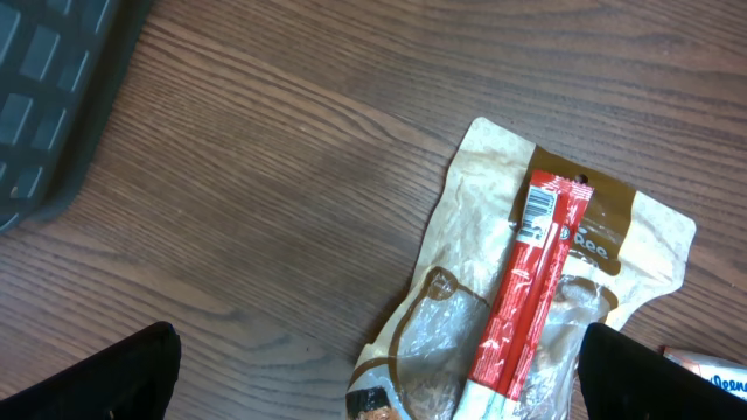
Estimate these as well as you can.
- the red stick-shaped packet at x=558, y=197 sideways correction (millimeters): 103 right
- forward reach from the jaw tips to the red stick-shaped packet (millimeters): 123
